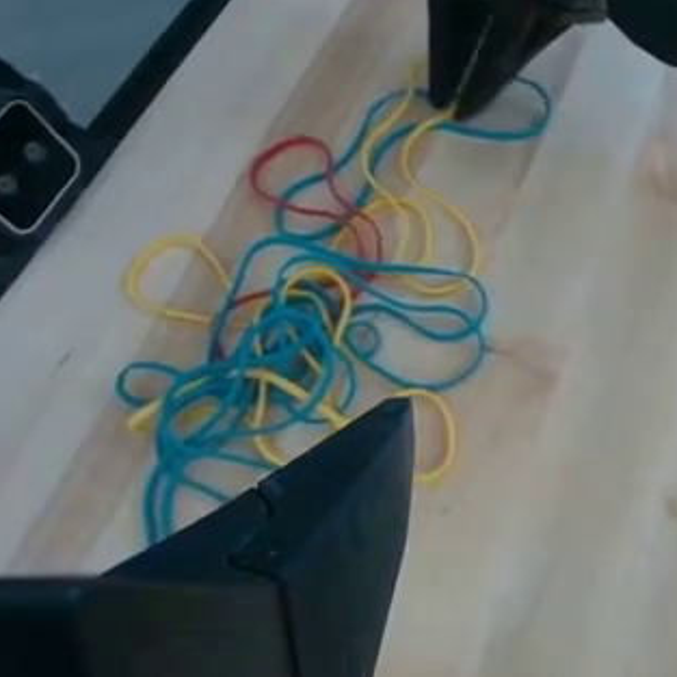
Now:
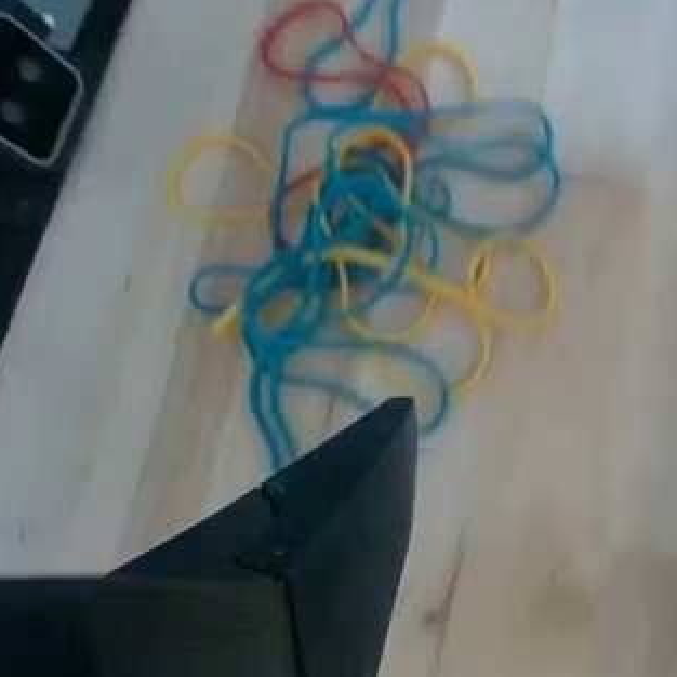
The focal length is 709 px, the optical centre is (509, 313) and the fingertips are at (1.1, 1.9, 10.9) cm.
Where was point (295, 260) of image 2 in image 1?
[222, 371]
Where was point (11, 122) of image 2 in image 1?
[4, 192]
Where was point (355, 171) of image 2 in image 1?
[298, 301]
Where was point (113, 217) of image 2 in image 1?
[72, 292]
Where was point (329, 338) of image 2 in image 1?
[233, 452]
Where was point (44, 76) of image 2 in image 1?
[46, 157]
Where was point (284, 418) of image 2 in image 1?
[172, 516]
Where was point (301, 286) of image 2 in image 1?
[221, 397]
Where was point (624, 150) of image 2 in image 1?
[547, 333]
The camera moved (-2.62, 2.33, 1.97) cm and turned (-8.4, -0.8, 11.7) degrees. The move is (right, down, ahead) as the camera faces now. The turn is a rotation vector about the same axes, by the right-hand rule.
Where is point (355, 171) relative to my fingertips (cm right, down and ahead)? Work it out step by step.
Match in image 1: (298, 301)
Lens distortion: small
With the camera's turn undone = (298, 301) rotated by (8.4, 0.8, -11.7) degrees = (298, 240)
Parallax in y = 240 - 171 = 69 px
Pixels from centre = 240 - 313 = -73 px
Depth = (focal length × move down - pixels from centre × move ahead) / parallax = (709 × 2.33 - (-73) × 1.97) / 69 = (1651.97 - (-143.81)) / 69 = 1795.78 / 69 = 26.0 cm
Right of the camera = (x - centre x) × depth / focal length = (355 - 509) × 26.0 / 709 = -5.6 cm
Down from the camera = (y - centre y) × depth / focal length = (171 - 313) × 26.0 / 709 = -5.2 cm
Offset = (right, down, depth) - fingertips = (-5.6, -5.2, 26.0) - (1.1, 1.9, 10.9) = (-6.7, -7.1, 15.1) cm
Would the fingertips close on that exact spot? no
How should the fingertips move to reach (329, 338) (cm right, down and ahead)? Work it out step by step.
Match in image 1: (233, 452)
Lens distortion: small
With the camera's turn undone = (233, 452) rotated by (8.4, 0.8, -11.7) degrees = (273, 397)
Parallax in y = 397 - 338 = 59 px
Pixels from centre = 397 - 313 = 84 px
Depth = (focal length × move down - pixels from centre × move ahead) / parallax = (709 × 2.33 - 84 × 1.97) / 59 = (1651.97 - 165.48) / 59 = 1486.49 / 59 = 25.2 cm
Right of the camera = (x - centre x) × depth / focal length = (329 - 509) × 25.2 / 709 = -6.4 cm
Down from the camera = (y - centre y) × depth / focal length = (338 - 313) × 25.2 / 709 = 0.9 cm
Offset = (right, down, depth) - fingertips = (-6.4, 0.9, 25.2) - (1.1, 1.9, 10.9) = (-7.5, -1.0, 14.3) cm
Would the fingertips close on that exact spot? no
